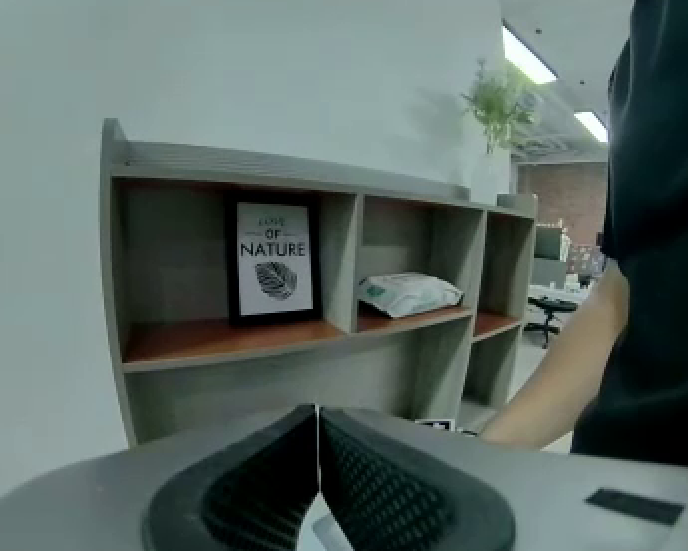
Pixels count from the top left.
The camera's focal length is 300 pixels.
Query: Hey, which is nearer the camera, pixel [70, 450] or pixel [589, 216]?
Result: pixel [70, 450]
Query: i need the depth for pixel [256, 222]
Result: roughly 17.6 inches
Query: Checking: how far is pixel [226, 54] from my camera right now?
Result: roughly 14.9 inches
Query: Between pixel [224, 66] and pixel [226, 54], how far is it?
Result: roughly 0.8 inches
